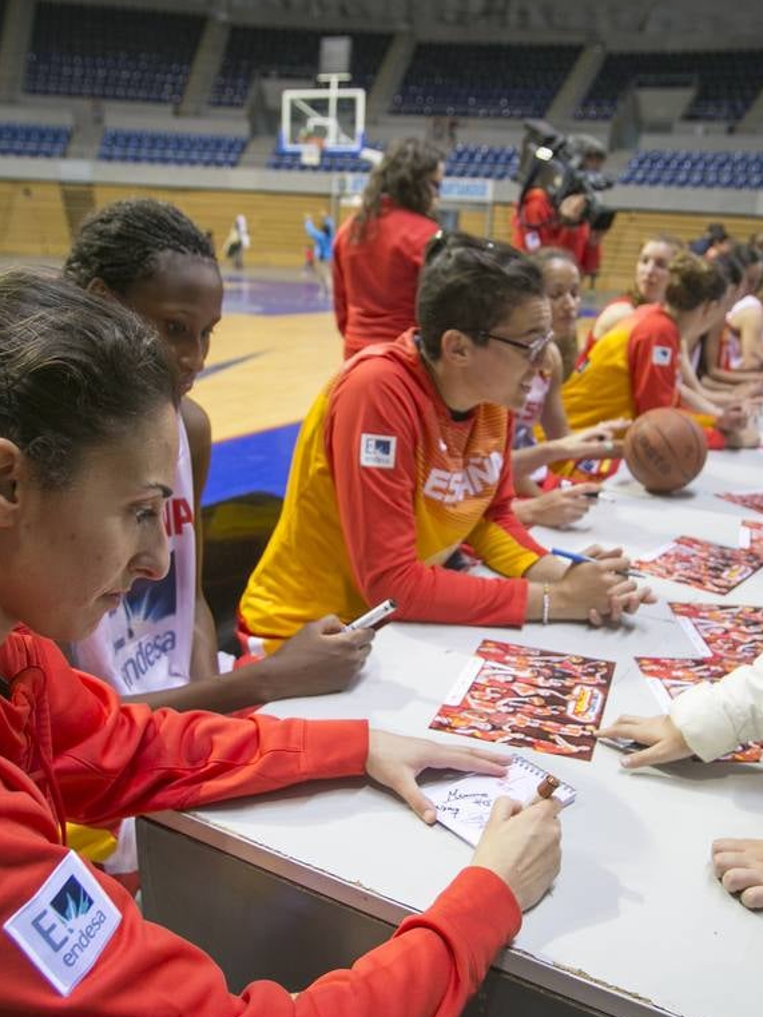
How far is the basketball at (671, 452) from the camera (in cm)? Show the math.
Opposite edges: (665, 408), (665, 495)
True size ≈ 30.3 cm
Size in the image = 495 - 408 = 87 px
Focal length ≈ 910 px
Distance = focal length × true size / size in the image = 910 × 30.3 / 87 = 316.9 cm
